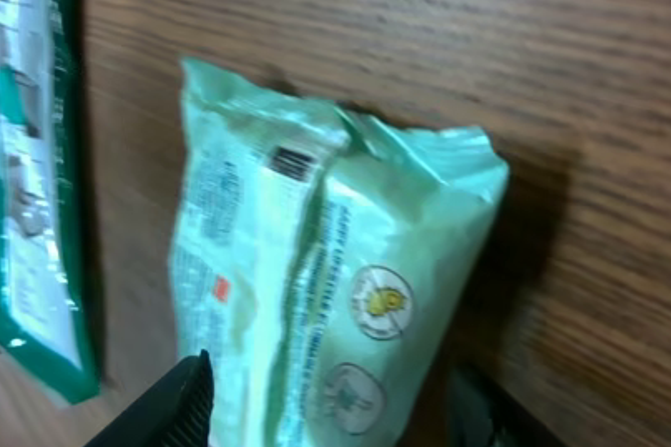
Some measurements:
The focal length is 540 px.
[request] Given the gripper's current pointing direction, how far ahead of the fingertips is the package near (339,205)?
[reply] 0.5 in
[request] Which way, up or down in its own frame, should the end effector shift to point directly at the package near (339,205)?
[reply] up
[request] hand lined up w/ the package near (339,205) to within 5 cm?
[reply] yep
